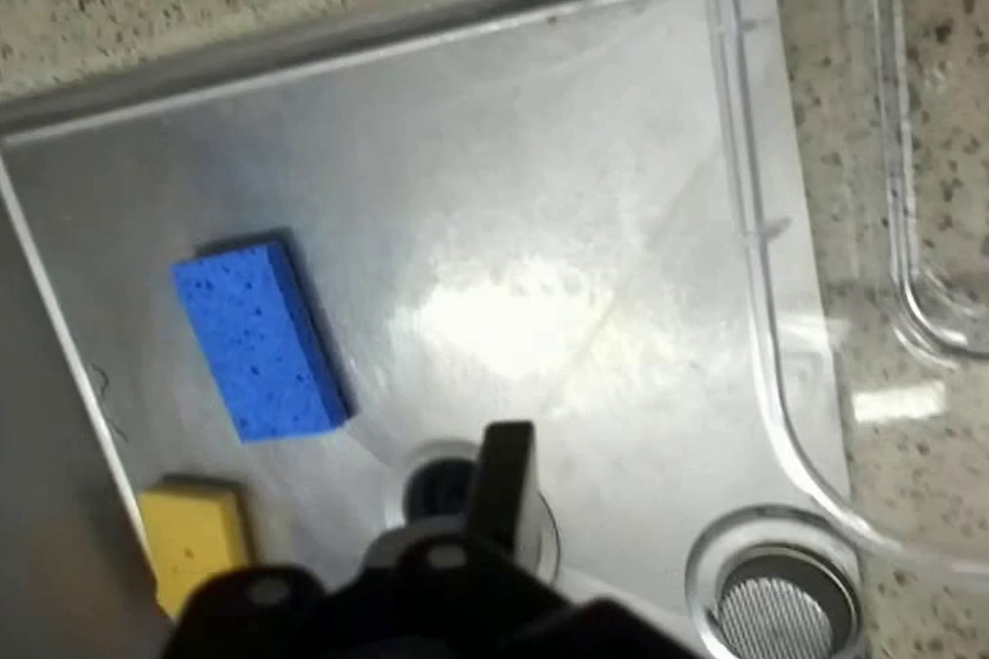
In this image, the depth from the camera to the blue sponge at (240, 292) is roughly 56 cm.
